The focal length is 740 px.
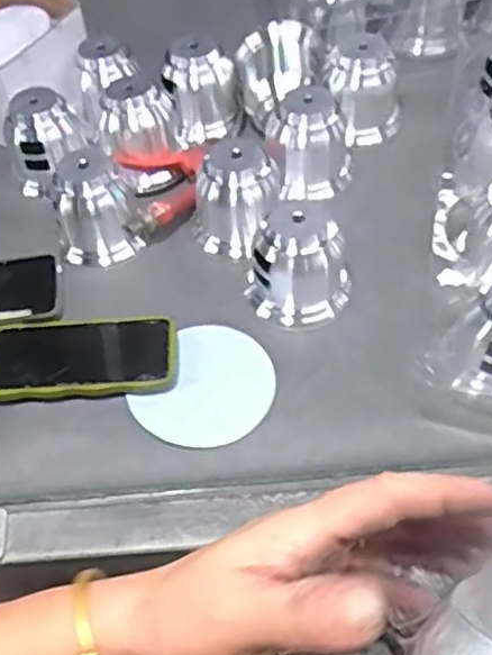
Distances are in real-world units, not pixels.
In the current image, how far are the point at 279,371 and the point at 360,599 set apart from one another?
40.3 cm

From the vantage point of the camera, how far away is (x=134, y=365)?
61.0 centimetres

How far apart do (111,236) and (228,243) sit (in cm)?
10.8

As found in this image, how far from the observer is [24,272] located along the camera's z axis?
26.92 inches

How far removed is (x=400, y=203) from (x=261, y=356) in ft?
0.673

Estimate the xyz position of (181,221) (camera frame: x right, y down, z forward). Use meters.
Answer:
(-0.062, -0.098, 0.714)

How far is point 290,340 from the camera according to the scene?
25.09 inches

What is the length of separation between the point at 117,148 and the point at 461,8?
417mm

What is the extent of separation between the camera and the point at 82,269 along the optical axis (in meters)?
0.704

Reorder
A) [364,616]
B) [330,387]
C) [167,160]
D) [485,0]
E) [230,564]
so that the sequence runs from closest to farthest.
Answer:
[364,616] < [230,564] < [330,387] < [167,160] < [485,0]

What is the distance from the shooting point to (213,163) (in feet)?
2.135

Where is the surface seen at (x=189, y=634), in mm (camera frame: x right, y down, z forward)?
(-19, 100, 234)

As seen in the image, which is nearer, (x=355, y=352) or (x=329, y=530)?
(x=329, y=530)

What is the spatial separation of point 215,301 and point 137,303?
0.073m

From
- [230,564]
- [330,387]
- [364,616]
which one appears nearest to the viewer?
[364,616]

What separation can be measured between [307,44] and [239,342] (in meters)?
0.340

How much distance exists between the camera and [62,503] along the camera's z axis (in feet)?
1.768

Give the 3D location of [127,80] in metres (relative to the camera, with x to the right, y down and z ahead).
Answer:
(-0.117, -0.238, 0.742)

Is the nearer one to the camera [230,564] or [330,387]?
[230,564]

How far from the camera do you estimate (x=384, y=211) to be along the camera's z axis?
27.78 inches

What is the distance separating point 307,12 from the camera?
82.8cm

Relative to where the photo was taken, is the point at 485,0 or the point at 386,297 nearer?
the point at 386,297

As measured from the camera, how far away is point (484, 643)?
0.175m
